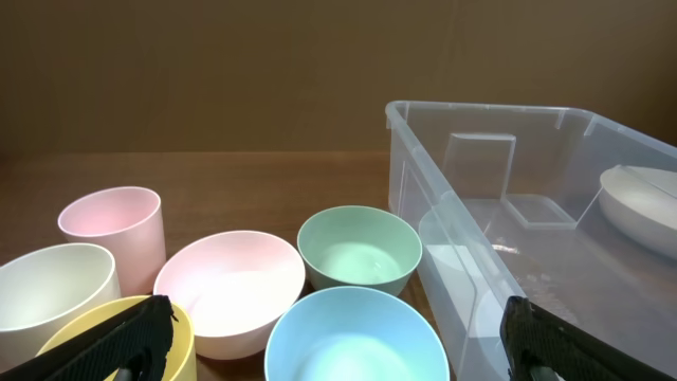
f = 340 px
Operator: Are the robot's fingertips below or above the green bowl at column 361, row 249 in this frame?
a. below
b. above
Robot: a
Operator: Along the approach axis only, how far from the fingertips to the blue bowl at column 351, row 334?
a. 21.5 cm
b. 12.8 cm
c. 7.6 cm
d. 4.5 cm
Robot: b
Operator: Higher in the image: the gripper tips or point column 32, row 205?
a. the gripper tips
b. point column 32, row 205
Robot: b
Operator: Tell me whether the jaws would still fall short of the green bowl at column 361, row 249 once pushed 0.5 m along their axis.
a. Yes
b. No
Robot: b
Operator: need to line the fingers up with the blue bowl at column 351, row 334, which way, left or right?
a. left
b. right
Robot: b
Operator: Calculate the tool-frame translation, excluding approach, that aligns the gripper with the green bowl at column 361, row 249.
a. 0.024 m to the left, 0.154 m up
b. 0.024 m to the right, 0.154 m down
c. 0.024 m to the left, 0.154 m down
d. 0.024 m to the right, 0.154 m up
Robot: b
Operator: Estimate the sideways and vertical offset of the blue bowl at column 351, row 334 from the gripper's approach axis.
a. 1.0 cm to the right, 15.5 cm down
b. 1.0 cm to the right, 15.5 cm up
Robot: a
